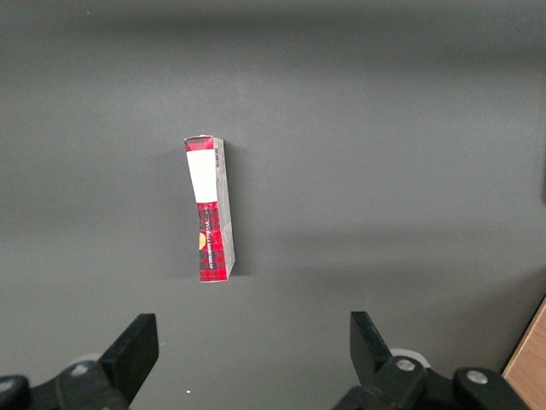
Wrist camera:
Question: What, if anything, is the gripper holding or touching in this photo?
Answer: The gripper does not appear to be holding or touching any object.

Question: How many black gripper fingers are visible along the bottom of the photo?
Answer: Two fingers

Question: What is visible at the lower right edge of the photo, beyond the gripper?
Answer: It is part of a light brown surface that resembles wood.

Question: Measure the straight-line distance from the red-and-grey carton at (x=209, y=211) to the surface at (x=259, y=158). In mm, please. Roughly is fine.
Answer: 117

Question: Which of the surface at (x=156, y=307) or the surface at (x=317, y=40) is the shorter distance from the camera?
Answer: surface at (x=317, y=40)

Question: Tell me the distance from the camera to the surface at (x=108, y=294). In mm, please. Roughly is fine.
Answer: 561

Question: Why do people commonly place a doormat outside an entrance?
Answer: A doormat allows people to wipe dirt and moisture from their shoes before they enter.

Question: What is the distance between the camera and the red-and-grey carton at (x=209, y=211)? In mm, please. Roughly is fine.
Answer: 472

